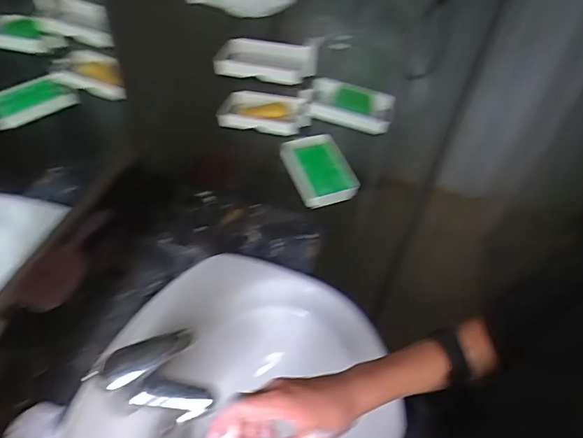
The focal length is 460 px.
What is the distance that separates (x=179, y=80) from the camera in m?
0.719

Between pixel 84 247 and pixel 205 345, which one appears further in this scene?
pixel 84 247

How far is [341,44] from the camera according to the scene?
50.48 inches

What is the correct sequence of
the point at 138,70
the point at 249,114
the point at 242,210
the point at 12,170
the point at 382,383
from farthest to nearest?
the point at 12,170, the point at 242,210, the point at 249,114, the point at 138,70, the point at 382,383

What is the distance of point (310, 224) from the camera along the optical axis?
92.8 cm

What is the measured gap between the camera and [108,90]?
31.72 inches

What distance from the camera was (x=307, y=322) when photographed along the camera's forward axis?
2.503ft

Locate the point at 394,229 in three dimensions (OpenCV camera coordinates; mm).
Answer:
(258, 27, 1147)

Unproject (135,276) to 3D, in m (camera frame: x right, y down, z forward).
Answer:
(-0.269, 0.100, 0.792)

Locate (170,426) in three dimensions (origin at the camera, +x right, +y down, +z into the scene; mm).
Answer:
(-173, 297, 657)

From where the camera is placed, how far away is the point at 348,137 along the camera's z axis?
0.898 meters

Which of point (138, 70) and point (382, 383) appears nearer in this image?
point (382, 383)

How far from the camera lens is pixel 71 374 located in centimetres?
66.2

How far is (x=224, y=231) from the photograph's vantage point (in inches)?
34.89

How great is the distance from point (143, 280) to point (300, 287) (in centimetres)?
27.0

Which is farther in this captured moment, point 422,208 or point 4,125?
point 422,208

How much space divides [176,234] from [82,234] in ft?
0.533

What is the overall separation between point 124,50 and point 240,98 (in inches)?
8.51

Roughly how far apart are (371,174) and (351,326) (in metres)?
0.377

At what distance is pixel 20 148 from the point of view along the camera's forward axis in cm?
158.3

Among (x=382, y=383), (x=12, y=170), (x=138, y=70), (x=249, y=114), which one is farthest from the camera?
(x=12, y=170)

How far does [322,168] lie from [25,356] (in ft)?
1.744

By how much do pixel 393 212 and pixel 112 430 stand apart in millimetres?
760
